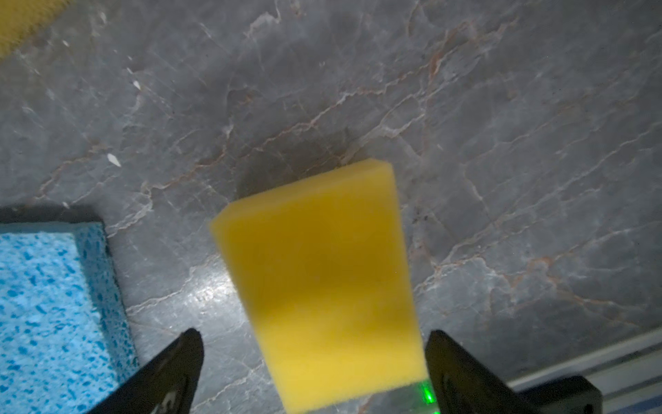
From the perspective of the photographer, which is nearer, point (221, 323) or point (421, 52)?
point (421, 52)

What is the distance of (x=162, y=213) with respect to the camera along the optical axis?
113 mm

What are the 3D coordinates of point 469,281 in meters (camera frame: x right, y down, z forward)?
(0.087, 0.040, 0.134)

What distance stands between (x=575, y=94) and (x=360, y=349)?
15.0 centimetres

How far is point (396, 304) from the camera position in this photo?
0.095 metres

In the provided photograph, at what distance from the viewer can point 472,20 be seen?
0.099 m

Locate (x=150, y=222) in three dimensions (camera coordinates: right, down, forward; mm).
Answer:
(-83, 7, 113)

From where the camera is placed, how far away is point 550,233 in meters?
0.129

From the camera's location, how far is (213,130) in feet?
0.341

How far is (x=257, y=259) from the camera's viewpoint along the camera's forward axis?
0.284 feet

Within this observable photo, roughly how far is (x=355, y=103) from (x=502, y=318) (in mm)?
150

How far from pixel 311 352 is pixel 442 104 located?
11.9 centimetres

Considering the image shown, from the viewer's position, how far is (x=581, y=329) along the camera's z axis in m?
0.149

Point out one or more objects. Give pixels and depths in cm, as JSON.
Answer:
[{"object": "plain yellow sponge", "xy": [322, 268], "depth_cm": 8.9}]

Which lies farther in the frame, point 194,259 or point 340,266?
point 194,259

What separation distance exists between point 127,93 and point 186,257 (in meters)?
0.073

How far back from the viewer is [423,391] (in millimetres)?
155
